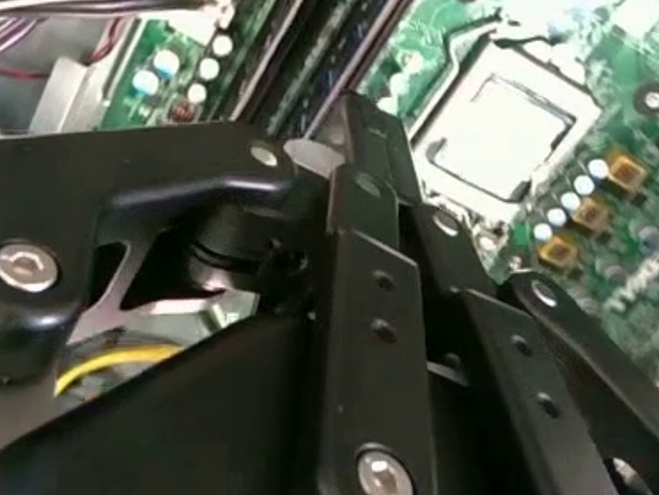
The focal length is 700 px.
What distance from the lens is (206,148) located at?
10.9 cm

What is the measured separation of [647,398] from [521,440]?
4.0 cm

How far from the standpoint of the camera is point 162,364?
78 mm

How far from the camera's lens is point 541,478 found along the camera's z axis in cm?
7.6

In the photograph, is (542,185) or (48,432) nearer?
(48,432)

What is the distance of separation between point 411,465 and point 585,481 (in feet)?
0.07

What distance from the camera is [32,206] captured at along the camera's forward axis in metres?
0.08

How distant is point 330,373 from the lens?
0.08 meters

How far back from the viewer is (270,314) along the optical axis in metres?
0.09

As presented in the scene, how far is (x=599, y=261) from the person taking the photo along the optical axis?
26.6cm

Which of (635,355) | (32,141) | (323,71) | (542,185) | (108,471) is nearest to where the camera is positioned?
(108,471)

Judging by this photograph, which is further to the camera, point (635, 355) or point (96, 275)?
point (635, 355)

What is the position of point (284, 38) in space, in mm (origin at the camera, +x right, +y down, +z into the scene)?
(-14, -64, 209)

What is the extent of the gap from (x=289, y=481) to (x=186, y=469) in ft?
0.03

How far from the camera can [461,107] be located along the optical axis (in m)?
0.23

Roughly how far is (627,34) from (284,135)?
11.4 centimetres

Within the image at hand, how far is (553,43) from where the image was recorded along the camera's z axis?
8.60 inches

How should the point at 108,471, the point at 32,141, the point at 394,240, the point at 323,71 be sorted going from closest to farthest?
the point at 108,471
the point at 32,141
the point at 394,240
the point at 323,71

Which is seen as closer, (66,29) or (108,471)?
(108,471)

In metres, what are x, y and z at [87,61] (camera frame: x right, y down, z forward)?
(-0.082, -0.063, 0.230)

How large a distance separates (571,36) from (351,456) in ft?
0.62

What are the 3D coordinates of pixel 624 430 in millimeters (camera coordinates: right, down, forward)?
(43, 27, 106)

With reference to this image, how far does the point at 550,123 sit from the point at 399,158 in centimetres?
10.1
